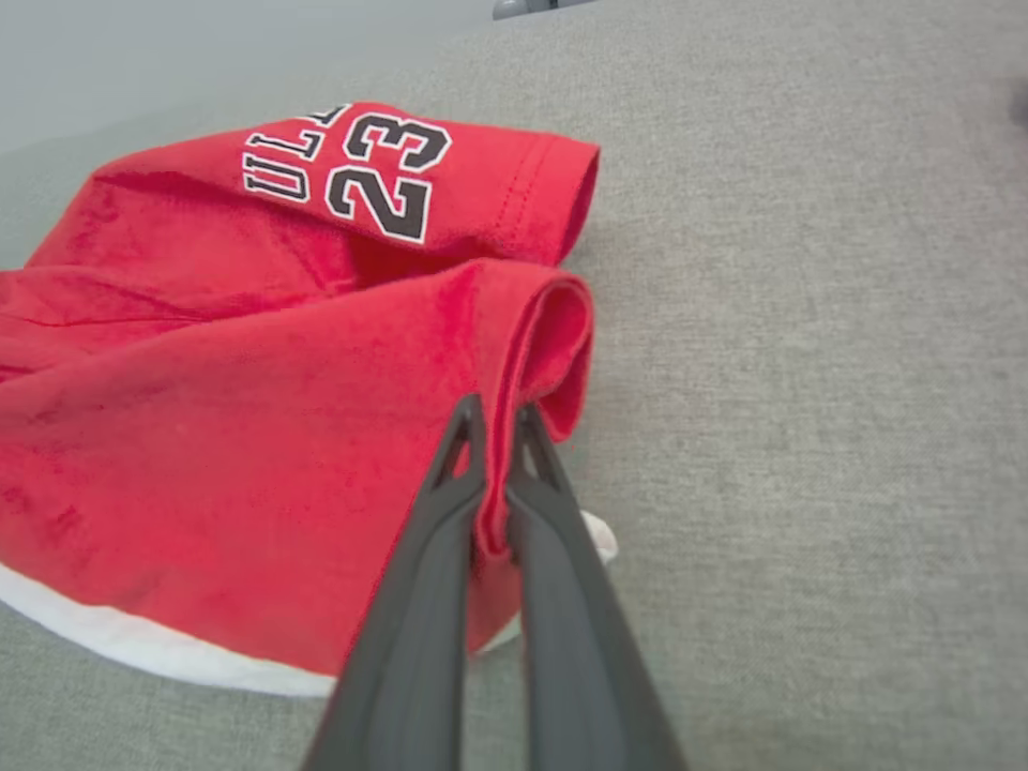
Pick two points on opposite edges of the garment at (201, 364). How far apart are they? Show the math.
True span ~ 15.6 cm
Opposite edges: (156, 623), (242, 131)
Span in pixels = sqrt((242 - 156)**2 + (623 - 131)**2) = 499 px
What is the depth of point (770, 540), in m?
0.133
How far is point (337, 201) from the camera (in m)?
0.154
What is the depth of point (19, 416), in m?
0.157
